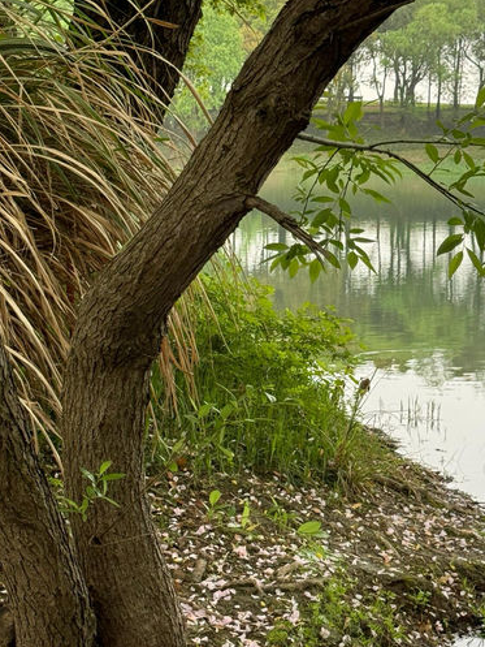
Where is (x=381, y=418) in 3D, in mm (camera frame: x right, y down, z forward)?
(810, 553, 6107)

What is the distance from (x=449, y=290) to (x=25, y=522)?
9992 millimetres

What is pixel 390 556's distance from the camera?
3.62m

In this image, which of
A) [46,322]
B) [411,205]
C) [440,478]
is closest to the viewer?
[46,322]

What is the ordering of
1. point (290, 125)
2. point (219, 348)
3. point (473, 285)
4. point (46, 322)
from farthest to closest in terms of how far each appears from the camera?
1. point (473, 285)
2. point (219, 348)
3. point (46, 322)
4. point (290, 125)

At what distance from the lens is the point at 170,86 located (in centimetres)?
409

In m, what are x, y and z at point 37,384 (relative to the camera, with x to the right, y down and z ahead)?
(-0.54, 0.16, 2.79)

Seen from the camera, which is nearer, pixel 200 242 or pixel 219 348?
pixel 200 242

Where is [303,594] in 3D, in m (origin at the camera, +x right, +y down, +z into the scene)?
(0.18, 0.79, 3.05)

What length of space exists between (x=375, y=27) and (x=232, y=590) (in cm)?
180

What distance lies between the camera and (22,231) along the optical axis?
2434 millimetres

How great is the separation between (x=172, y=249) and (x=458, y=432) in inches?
173

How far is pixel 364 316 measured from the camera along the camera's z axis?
32.2 feet

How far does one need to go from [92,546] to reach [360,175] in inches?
33.0

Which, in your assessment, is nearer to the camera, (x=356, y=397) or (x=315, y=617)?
(x=315, y=617)

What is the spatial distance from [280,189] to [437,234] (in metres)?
9.01

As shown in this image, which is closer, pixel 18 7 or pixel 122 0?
pixel 18 7

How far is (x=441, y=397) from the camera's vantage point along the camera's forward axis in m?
6.64

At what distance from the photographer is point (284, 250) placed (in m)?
2.10

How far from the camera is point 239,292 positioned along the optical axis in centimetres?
397

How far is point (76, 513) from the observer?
192 cm

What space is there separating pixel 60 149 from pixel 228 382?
4.61ft

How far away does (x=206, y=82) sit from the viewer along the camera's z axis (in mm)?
8939
